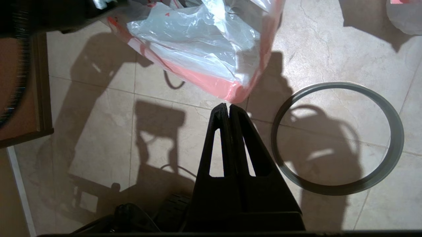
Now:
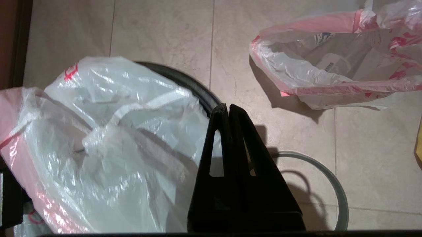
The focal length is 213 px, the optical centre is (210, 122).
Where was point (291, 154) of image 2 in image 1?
[352, 87]
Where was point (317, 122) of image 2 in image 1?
[397, 51]
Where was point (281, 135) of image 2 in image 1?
[346, 62]
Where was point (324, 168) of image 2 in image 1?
[389, 108]
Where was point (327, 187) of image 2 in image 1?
[383, 127]
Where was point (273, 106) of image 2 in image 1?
[345, 24]
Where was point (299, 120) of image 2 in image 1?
[375, 46]
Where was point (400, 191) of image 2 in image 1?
out of view
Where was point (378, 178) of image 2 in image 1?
out of view
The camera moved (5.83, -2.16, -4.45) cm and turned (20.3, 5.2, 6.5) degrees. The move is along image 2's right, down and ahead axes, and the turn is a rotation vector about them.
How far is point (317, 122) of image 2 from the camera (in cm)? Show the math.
In image 1: (397, 51)
Lens distortion: too large to triangulate
Estimated depth ≈ 49.9 cm
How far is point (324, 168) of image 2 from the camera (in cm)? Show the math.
In image 1: (389, 108)
Lens distortion: small
Corrected for the turn = (389, 108) rotated by (-20.3, -5.2, -6.5) degrees = (363, 165)
Shift in x = 363 - 324 = 39 px
Pixels from centre = 363 - 210 = 153 px
Depth = (focal length * move right - pixels from centre * move ahead) / shift = (213 * 5.83 - 153 * (-4.45)) / 39 = (1241.79 - (-680.85)) / 39 = 1922.64 / 39 = 49.3 cm
